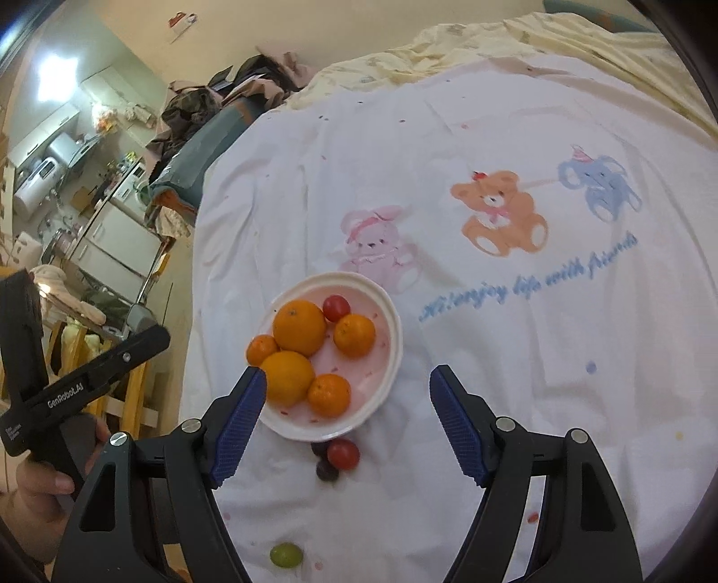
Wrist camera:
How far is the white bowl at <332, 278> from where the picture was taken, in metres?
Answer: 0.335 m
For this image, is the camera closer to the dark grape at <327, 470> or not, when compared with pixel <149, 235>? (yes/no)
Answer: Yes
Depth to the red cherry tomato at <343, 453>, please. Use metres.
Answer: 0.228 m
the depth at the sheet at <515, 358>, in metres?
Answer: 0.207 m
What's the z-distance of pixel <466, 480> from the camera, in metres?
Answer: 0.174 m
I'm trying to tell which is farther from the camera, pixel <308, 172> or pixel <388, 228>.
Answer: Pixel <308, 172>
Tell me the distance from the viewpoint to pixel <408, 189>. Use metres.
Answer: 0.361 m
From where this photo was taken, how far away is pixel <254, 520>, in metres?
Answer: 0.220 m
